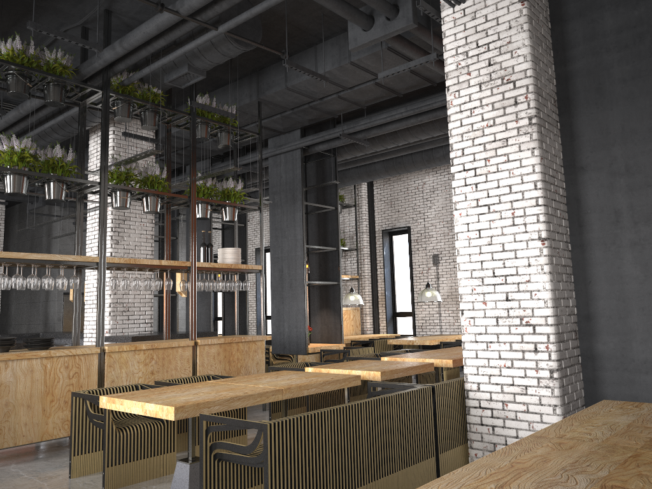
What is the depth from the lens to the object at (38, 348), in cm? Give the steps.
Edges: (24, 345), (53, 346)
Physical span across the line of sight ≈ 30.7 cm
Apparent span = √((53 − 24)² + (346 − 345)²) = 29 px
Focal length ≈ 560 px
Depth = focal length × physical span ÷ apparent span = 560 × 30.7 ÷ 29 = 592.8 cm
